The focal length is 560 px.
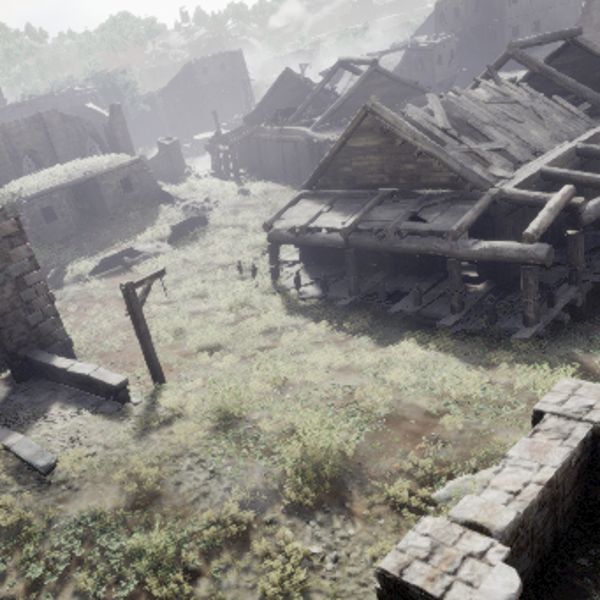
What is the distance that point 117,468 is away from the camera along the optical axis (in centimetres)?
1203

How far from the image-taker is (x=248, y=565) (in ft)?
32.6

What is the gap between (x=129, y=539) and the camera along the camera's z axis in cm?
1041

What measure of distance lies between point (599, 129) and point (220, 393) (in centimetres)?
1793

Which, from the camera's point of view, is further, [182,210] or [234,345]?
[182,210]

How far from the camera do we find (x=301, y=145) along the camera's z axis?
36830 mm

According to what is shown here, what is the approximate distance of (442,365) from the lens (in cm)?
1614

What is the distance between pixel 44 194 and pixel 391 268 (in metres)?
19.8

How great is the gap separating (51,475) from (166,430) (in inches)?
113

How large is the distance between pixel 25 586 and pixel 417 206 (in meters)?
16.6

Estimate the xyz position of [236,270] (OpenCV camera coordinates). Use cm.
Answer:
(-316, -130, 2741)

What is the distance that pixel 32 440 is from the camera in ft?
43.0

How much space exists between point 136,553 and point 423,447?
667cm

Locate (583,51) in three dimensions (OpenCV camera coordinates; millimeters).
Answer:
(12897, -11186, 29769)

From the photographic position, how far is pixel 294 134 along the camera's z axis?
123 ft

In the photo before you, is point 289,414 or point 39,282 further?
point 39,282

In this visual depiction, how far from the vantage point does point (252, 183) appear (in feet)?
137

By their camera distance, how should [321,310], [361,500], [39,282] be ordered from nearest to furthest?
[361,500] → [39,282] → [321,310]

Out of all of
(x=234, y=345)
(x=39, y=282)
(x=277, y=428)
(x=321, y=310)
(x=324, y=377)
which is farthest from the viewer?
(x=321, y=310)

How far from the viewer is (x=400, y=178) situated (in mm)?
21881

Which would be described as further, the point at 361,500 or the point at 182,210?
the point at 182,210

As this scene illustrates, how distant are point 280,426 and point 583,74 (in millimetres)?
25436

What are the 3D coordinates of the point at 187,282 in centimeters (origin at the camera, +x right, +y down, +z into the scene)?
(-540, -72, 2651)
